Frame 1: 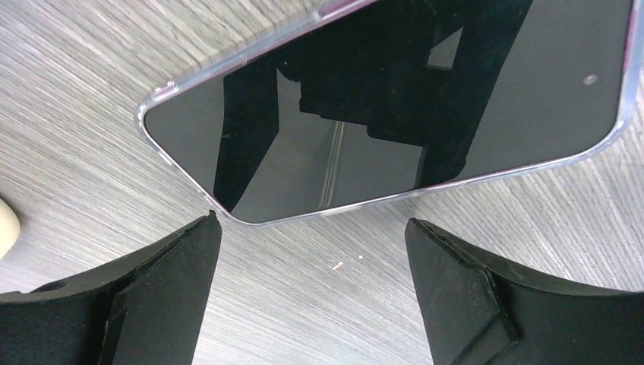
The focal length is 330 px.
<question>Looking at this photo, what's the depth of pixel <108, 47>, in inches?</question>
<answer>4.3 inches</answer>
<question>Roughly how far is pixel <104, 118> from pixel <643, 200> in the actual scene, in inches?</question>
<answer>8.7 inches</answer>
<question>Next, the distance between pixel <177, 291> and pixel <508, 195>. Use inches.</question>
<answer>5.2 inches</answer>
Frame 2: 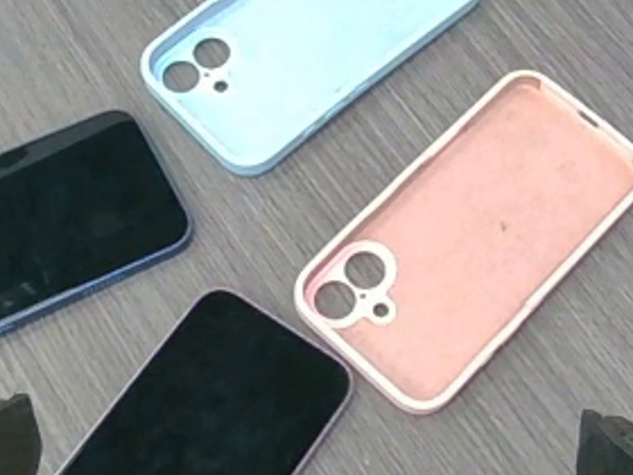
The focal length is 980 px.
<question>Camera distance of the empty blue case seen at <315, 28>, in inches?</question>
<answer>17.4 inches</answer>
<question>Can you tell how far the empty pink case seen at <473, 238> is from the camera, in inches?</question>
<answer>15.7 inches</answer>
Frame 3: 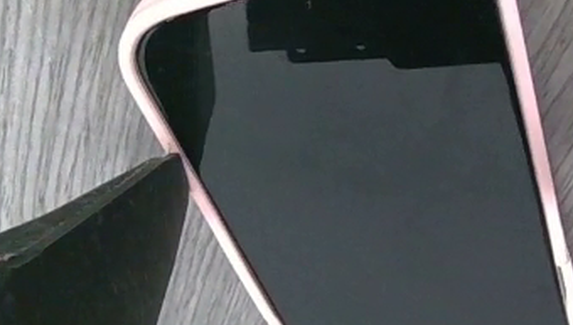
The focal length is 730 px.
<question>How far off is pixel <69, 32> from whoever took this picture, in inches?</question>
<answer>6.1 inches</answer>
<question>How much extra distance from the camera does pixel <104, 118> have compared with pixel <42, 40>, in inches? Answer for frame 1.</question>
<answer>0.9 inches</answer>
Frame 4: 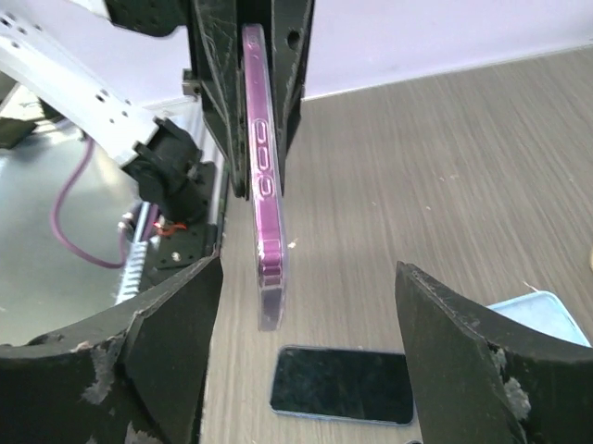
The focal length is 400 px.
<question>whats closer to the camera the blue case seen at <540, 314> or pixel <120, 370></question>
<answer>pixel <120, 370></answer>
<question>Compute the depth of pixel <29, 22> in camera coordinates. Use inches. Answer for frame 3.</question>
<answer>6.1 inches</answer>
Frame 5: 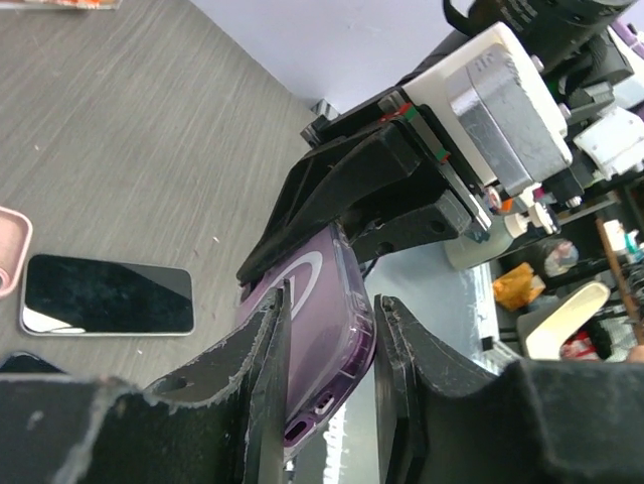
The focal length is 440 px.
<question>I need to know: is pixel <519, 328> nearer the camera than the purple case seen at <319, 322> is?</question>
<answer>no</answer>
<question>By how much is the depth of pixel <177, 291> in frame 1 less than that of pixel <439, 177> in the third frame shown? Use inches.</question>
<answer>2.2 inches</answer>
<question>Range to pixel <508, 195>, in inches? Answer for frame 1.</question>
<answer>5.4 inches</answer>
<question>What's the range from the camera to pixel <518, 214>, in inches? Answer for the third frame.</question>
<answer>6.5 inches</answer>
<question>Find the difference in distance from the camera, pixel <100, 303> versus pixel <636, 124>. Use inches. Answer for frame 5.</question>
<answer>9.9 inches</answer>
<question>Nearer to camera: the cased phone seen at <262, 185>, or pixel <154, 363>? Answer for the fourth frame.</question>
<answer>pixel <154, 363></answer>
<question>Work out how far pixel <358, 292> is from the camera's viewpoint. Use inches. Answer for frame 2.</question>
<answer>15.3 inches</answer>
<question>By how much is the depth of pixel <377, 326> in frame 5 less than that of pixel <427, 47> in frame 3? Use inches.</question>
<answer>0.9 inches</answer>
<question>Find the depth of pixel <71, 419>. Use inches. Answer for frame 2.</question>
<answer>14.4 inches</answer>
